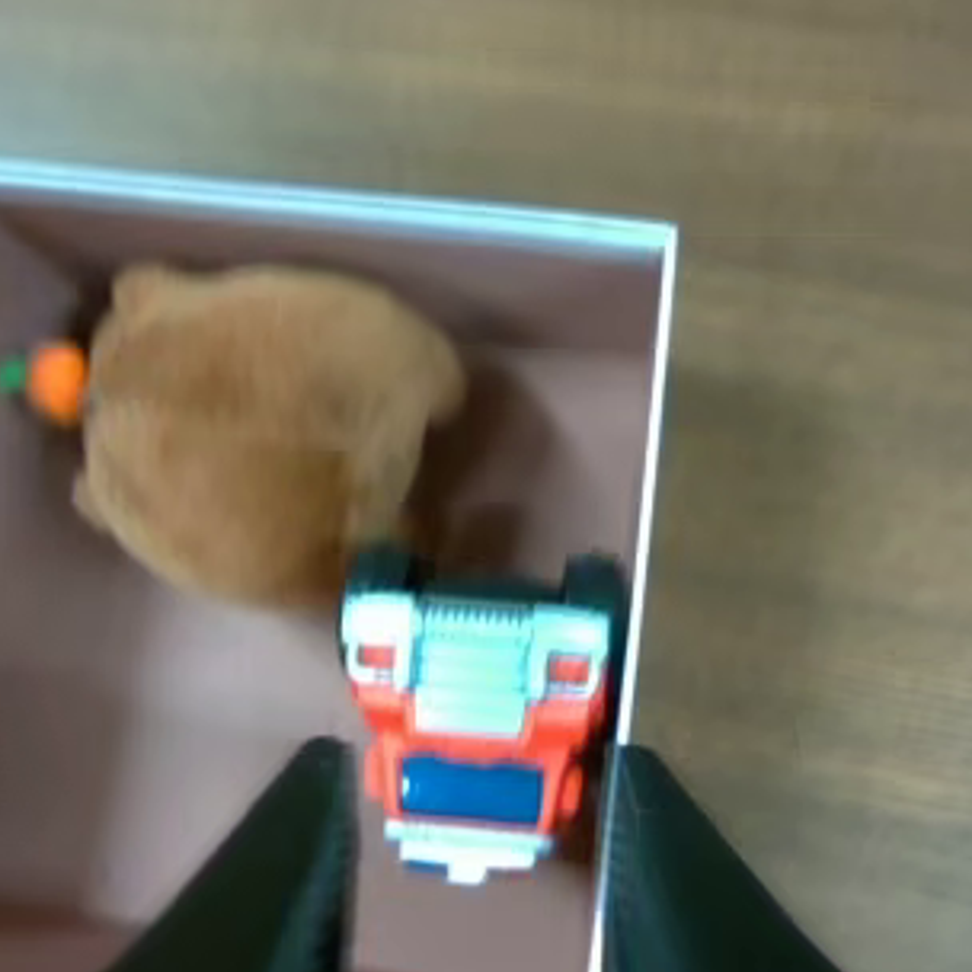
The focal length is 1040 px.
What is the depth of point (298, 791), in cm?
8.0
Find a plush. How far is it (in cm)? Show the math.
Location: (276, 378)
Opposite edges: (89, 398), (418, 464)
Apparent size = √((418 − 89)² + (464 − 398)²) = 336 px
Real size ≈ 8.8 cm
Depth = focal length × real size ÷ apparent size = 1040 × 8.8 ÷ 336 = 27.2 cm
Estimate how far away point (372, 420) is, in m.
0.257
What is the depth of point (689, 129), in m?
0.351
